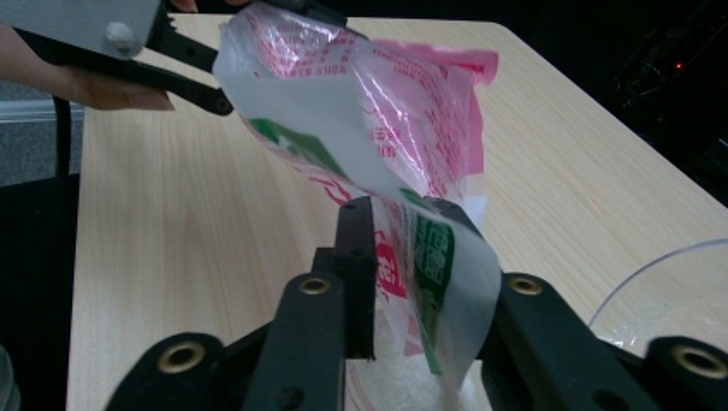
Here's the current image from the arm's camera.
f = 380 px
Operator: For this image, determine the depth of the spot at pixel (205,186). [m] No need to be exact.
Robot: roughly 0.29m
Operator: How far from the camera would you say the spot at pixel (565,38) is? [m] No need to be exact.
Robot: roughly 1.40m
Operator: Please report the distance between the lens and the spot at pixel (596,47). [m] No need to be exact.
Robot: roughly 1.35m
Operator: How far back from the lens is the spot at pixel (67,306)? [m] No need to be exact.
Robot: roughly 0.30m
